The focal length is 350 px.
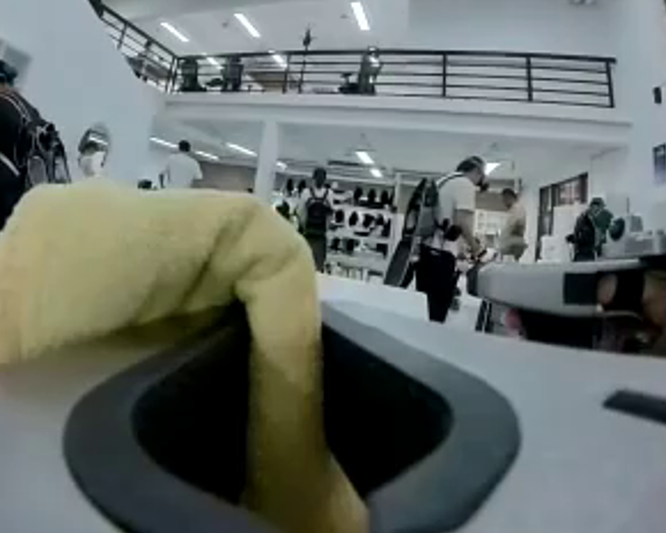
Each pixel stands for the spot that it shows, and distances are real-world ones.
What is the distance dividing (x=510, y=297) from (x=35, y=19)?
144.82 inches

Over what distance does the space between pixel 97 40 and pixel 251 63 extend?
3794 millimetres

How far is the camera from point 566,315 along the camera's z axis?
21.6 centimetres

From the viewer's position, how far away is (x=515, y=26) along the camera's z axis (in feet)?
15.31

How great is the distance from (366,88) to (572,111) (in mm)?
3256

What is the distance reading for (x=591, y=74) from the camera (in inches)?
174.95

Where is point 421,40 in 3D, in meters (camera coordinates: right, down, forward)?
(1.682, -3.776, 5.105)

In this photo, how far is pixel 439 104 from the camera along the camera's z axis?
4.69 m

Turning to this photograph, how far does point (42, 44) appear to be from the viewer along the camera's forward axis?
1968 mm

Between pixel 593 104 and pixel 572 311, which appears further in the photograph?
pixel 593 104

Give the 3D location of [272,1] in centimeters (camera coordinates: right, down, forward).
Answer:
(-107.6, -496.4, 518.5)

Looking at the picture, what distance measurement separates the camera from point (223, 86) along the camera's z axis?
5916mm

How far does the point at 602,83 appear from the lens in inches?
174.72

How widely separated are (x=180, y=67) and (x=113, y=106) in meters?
3.75

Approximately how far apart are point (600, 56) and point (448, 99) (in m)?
2.94

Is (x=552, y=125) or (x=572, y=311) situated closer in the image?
(x=572, y=311)

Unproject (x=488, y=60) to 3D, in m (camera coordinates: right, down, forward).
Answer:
(2.652, -3.109, 4.773)

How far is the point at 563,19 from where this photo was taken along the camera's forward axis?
4.45m

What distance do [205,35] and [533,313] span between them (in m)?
9.72

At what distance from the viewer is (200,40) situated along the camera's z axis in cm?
722.4
